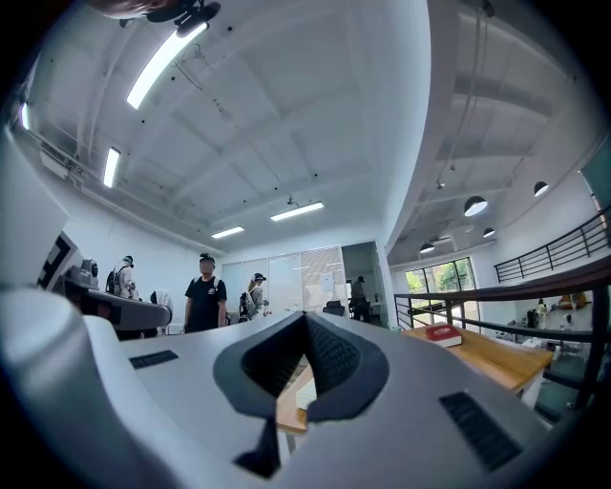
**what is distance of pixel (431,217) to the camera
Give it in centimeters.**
421.8 cm.

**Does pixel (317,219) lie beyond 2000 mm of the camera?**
Yes.

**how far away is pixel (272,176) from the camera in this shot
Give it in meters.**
3.051 m.

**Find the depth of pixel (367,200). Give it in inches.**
146.0 in.

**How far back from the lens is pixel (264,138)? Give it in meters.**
2.211 m.

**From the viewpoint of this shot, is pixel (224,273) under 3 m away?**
No.

